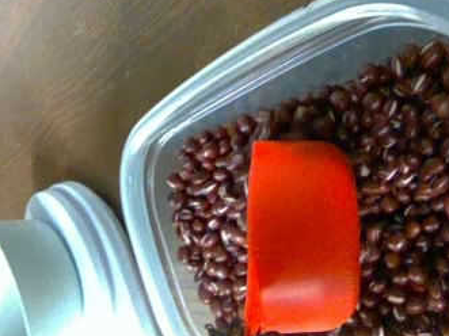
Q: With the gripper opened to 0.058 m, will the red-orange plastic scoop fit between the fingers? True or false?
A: true
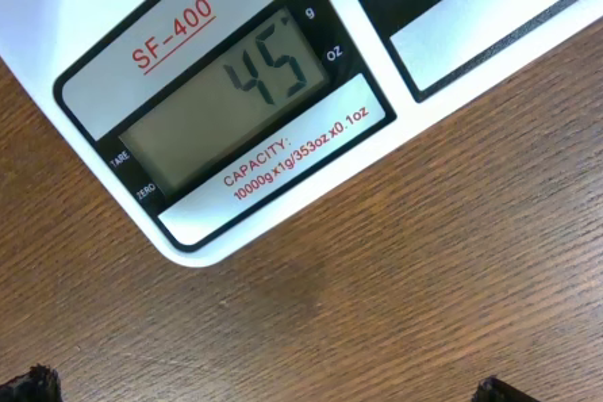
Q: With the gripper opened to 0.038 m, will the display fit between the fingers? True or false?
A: true
